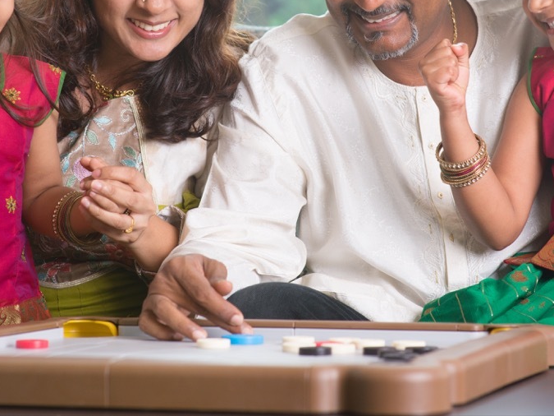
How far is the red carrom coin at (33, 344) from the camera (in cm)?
114.7
